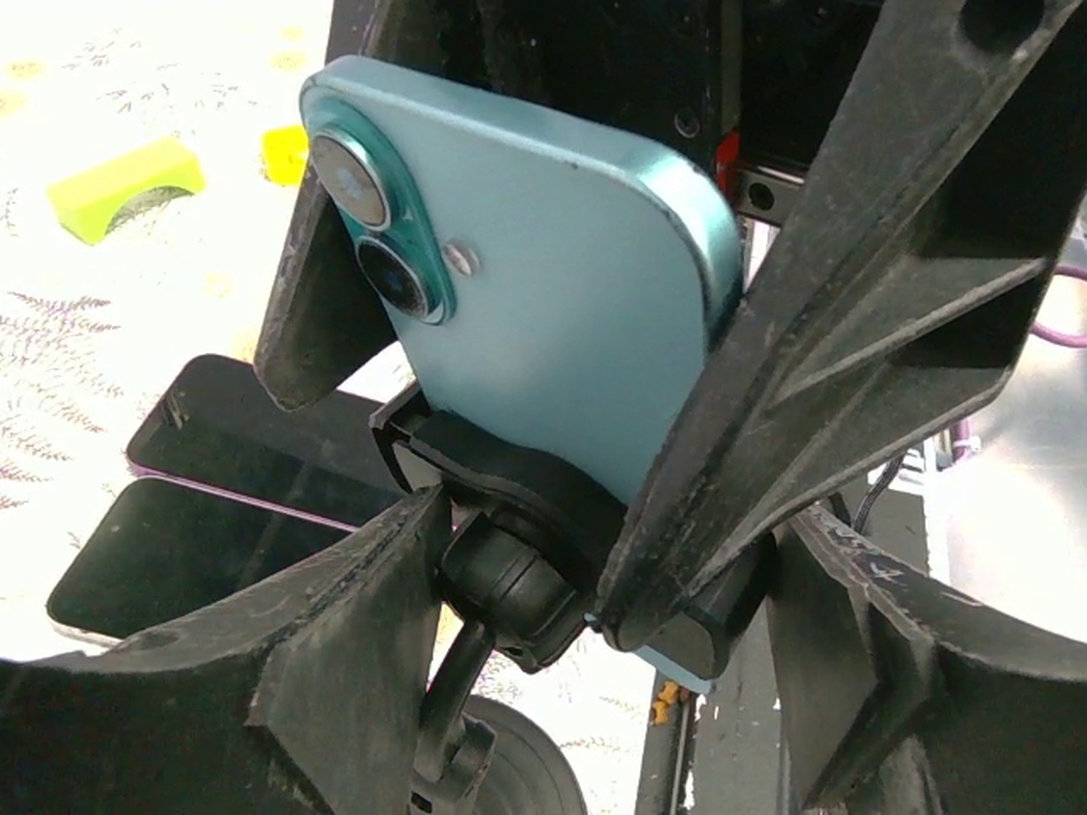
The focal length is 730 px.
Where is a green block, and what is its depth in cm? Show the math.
Location: (94, 194)
Edges: (59, 221), (194, 154)
Size in pixels = √((194 - 59)² + (221 - 154)²) = 151 px
Real size ≈ 8.0 cm
Depth = focal length · real size / size in pixels = 730 · 8.0 / 151 = 38.7 cm
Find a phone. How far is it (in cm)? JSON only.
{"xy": [544, 230], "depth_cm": 8.6}
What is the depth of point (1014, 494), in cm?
43.9
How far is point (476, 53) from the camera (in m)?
0.127
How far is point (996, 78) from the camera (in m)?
0.068
